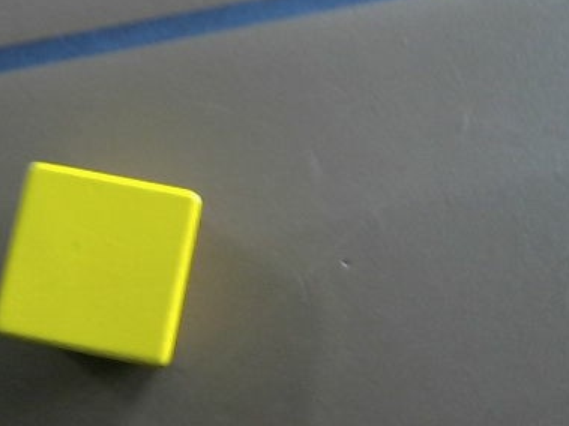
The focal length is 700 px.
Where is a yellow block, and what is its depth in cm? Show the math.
Pixel: (102, 243)
Edges: (11, 246), (186, 281)
Size in the image = √((186 - 11)² + (281 - 246)²) = 178 px
Actual size ≈ 4.9 cm
Depth = focal length · actual size / size in the image = 700 · 4.9 / 178 = 19.3 cm
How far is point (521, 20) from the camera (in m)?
0.256
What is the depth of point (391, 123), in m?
0.250
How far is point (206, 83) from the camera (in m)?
0.250
